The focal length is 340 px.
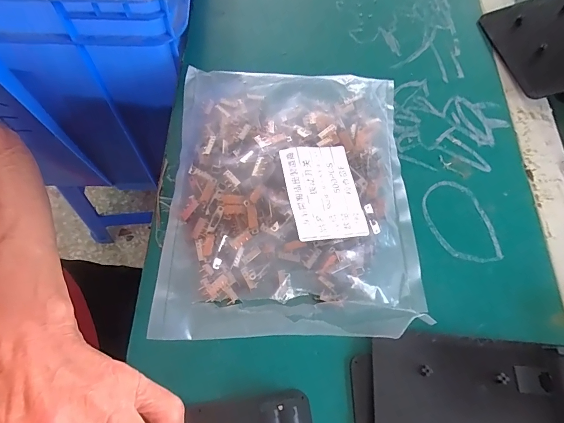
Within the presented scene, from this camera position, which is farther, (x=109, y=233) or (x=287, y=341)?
(x=109, y=233)

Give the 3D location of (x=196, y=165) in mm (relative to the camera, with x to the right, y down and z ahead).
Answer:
(-64, -34, 250)

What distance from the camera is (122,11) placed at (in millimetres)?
265

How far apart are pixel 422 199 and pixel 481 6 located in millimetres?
239

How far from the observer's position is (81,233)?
100.3cm

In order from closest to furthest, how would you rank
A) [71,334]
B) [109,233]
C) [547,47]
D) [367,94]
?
[71,334]
[367,94]
[547,47]
[109,233]

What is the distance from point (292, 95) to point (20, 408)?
251 mm

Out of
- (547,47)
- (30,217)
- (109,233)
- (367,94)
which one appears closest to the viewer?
(30,217)

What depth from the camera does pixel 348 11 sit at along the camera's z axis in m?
0.353

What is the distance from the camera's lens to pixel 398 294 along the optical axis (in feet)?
0.755

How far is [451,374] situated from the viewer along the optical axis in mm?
218

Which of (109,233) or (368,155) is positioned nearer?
(368,155)

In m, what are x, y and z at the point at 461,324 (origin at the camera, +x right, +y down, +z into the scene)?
(0.121, 0.077, 0.242)

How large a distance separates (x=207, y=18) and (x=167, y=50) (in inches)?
2.41

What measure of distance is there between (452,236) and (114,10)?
31.6 centimetres

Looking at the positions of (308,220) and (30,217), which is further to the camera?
(30,217)

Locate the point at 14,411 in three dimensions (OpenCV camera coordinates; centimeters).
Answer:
(-12.9, 9.6, 15.7)

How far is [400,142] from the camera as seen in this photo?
0.965ft

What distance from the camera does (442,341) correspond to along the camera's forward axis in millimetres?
224

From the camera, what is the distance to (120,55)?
0.302m

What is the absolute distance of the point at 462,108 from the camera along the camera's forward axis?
315 millimetres

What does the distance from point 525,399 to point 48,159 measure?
23.46 inches
